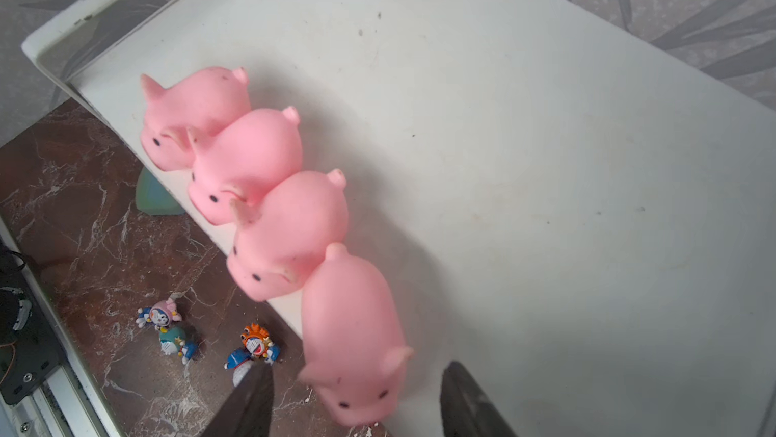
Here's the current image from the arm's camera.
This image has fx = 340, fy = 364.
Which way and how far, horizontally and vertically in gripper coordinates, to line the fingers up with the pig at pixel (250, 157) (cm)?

3.4 cm left, 3.9 cm up

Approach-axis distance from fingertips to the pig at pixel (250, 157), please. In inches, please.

around 2.0 in

